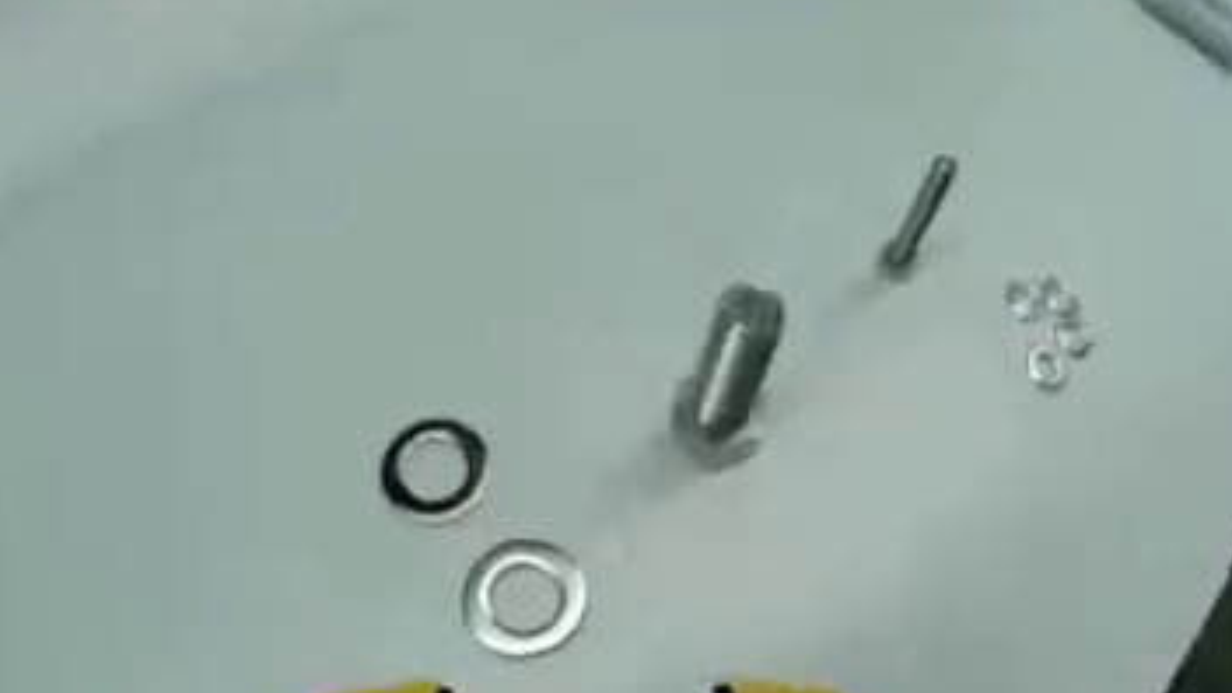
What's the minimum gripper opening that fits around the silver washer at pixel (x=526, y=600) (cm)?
Roughly 3.8 centimeters.
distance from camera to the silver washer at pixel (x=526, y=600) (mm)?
Depth: 217 millimeters.
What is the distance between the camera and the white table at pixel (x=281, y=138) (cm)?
Its depth is about 32.8 centimeters.
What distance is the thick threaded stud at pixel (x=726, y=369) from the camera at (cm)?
19.9 centimeters, roughly.
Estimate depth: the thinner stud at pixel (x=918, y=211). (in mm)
It's 247 millimeters away.
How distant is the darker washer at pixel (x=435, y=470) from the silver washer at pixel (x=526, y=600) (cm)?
They're about 5.3 centimeters apart.
